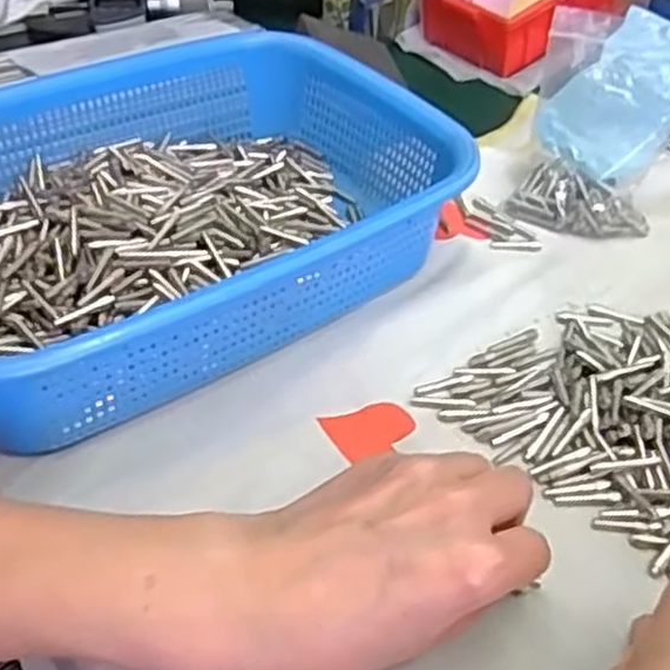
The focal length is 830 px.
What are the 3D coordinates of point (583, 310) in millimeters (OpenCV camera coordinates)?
(133, -13, 439)

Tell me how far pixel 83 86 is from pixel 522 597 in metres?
0.351

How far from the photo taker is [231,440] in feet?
1.218

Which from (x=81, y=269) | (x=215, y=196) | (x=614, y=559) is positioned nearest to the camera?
(x=614, y=559)

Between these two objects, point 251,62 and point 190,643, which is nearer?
point 190,643

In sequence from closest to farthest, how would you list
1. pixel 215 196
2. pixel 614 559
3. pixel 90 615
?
1. pixel 90 615
2. pixel 614 559
3. pixel 215 196

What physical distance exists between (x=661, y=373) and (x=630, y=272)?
0.098 m

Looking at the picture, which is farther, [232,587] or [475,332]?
[475,332]

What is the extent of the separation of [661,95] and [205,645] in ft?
1.236

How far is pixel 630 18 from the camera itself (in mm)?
445

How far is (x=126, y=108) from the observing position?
493 millimetres

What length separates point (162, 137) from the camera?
50.4cm

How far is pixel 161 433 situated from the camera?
0.371 m

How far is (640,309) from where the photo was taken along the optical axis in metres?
0.441

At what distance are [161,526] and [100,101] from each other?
0.969ft

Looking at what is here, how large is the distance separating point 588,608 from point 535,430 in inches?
3.18

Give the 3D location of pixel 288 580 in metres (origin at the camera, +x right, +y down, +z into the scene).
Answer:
(-0.014, 0.073, 0.257)

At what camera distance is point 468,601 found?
0.259 metres

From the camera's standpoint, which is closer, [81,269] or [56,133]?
[81,269]

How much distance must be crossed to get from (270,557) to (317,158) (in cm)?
32.1

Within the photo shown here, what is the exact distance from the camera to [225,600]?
0.254 m

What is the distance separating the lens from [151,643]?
0.823ft

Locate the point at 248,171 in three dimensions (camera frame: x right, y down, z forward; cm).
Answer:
(-5.2, -9.8, 49.6)
